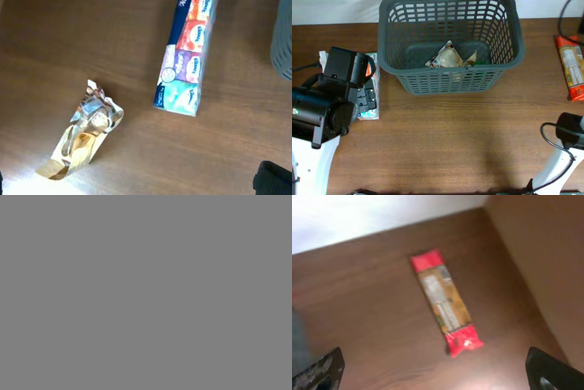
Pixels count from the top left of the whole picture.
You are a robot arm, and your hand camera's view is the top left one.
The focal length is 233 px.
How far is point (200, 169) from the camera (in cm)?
42.1
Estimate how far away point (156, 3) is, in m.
0.491
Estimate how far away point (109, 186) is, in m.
0.462
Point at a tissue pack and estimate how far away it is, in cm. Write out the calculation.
Position in the image: (188, 41)
Endpoints: (170, 34), (207, 41)
Size in the image = sqrt((207 - 170)**2 + (41 - 34)**2) = 38 px
Real size ~ 6.5 cm
Depth = focal length * real size / size in the image = 233 * 6.5 / 38 = 39.9 cm
